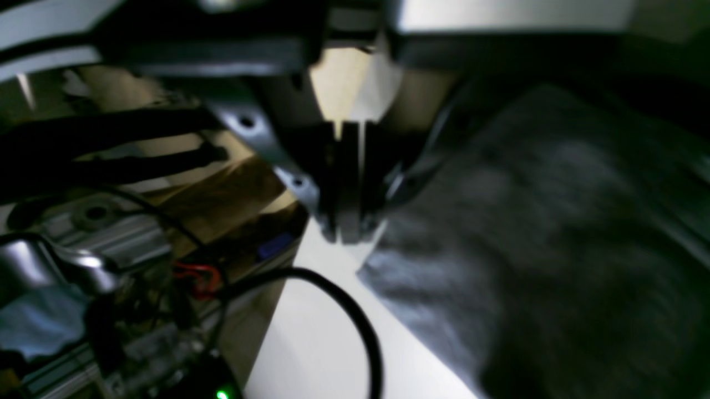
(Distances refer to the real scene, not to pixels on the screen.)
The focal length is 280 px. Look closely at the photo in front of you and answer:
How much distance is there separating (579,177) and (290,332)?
1.475 ft

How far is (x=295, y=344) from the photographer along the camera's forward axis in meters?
0.469

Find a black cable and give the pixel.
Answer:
(353, 305)

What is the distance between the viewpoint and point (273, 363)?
563 mm

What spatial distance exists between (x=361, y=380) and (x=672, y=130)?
1.242 feet

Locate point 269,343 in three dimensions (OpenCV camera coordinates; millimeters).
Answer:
(-157, 271, 543)

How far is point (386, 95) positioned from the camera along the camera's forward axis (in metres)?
0.203

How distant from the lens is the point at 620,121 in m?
0.133

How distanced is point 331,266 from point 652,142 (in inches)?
10.73

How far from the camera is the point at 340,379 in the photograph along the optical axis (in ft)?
1.329

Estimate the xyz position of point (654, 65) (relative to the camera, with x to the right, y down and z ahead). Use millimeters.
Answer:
(126, -56, 120)

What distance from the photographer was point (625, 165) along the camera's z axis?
0.137 meters

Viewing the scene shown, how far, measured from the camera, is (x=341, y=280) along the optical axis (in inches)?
12.64

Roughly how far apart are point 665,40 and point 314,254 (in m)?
0.316

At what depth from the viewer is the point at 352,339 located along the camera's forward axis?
0.352 meters
